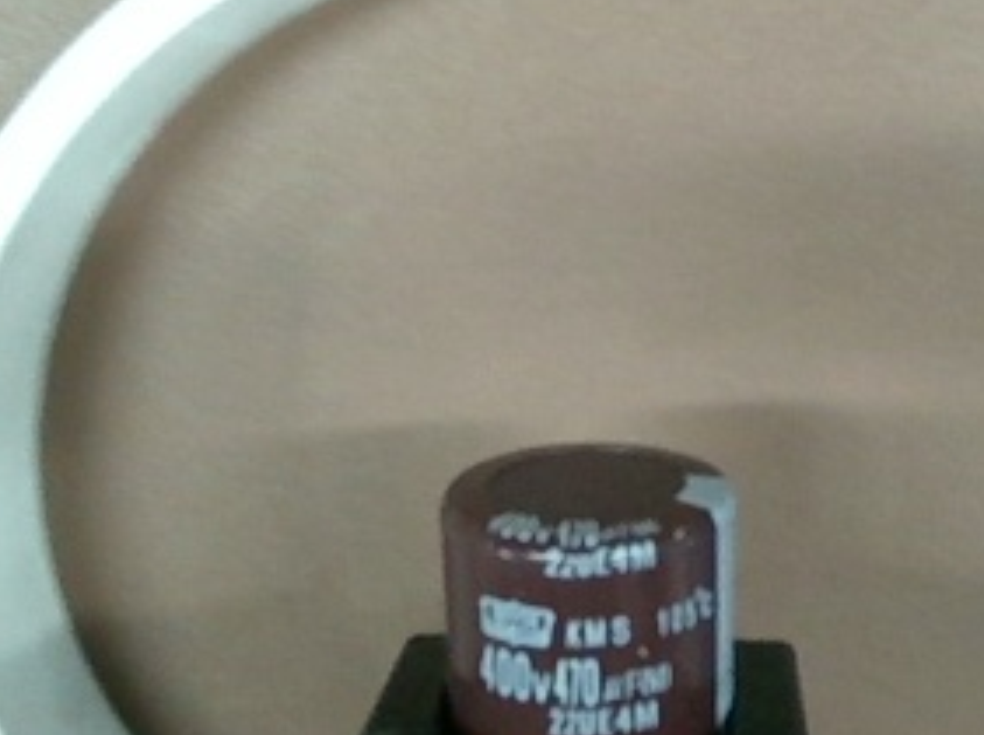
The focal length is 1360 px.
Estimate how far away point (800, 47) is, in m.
0.189
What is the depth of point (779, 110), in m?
0.190
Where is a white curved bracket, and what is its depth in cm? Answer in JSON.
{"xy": [5, 260], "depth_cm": 16.9}
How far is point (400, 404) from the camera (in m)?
0.194
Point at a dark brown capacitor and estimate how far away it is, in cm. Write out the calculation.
Position in the image: (579, 624)
Edges: (449, 708), (730, 708)
Size in the image = 730 - 449 = 281 px
Actual size: about 2.8 cm
Distance from the camera = focal length * actual size / size in the image = 1360 * 2.8 / 281 = 13.6 cm
